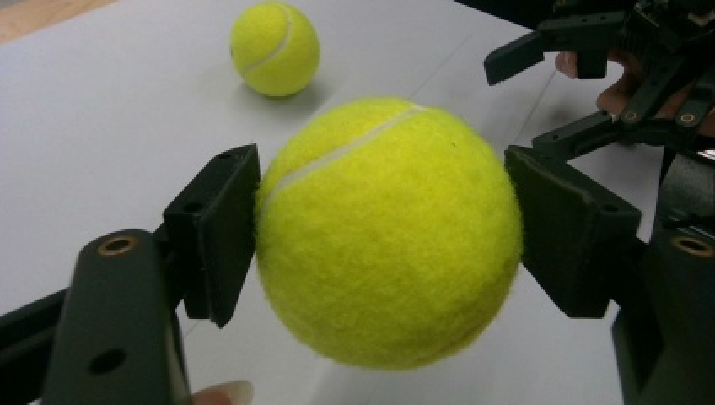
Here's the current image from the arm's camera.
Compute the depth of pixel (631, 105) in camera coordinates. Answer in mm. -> 200
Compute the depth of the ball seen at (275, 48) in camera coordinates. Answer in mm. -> 249
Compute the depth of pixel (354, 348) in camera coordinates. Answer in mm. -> 82
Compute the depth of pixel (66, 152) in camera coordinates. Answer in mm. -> 244
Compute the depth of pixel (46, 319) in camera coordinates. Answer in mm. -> 66
